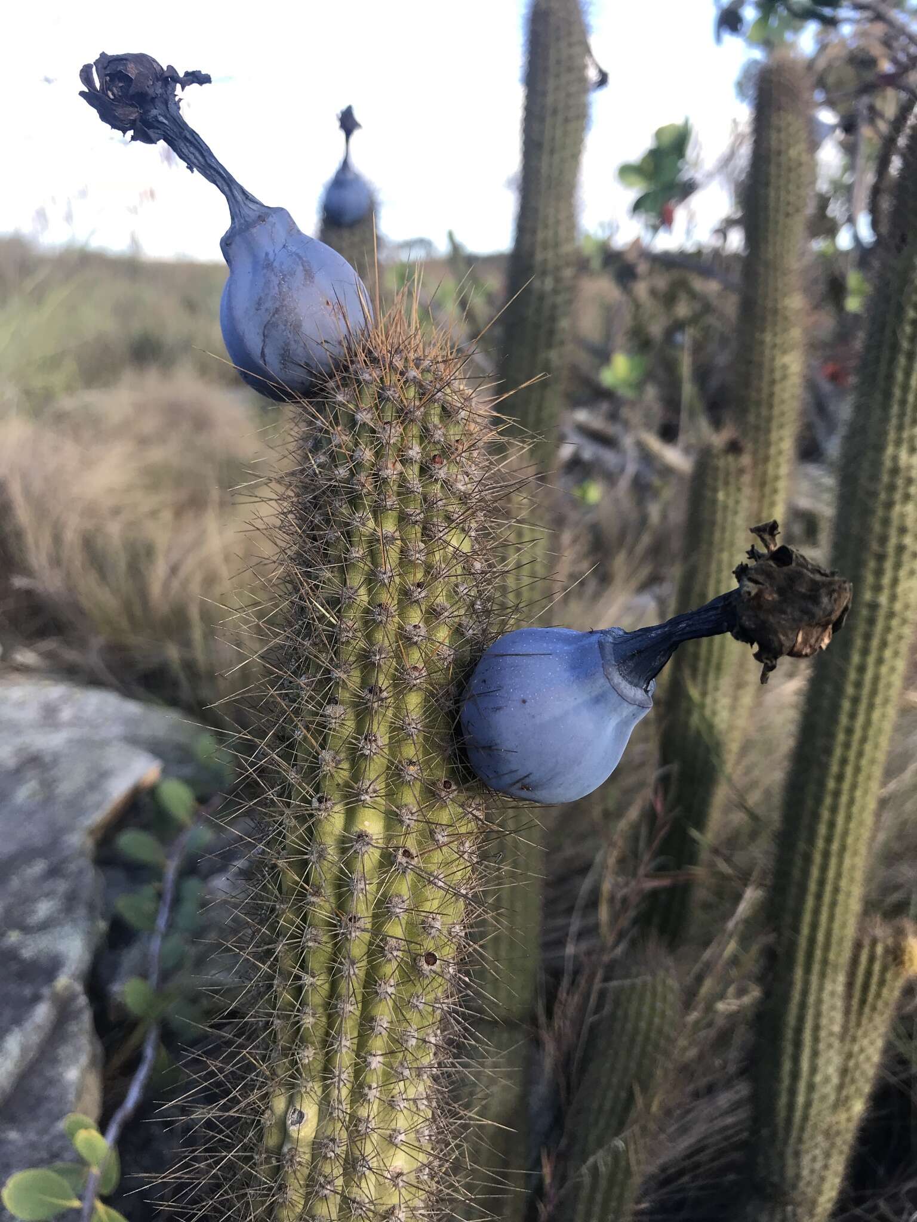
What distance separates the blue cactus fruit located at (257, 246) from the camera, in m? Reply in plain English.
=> Seen from the camera, the blue cactus fruit located at (257, 246) lies at a depth of 0.204 m.
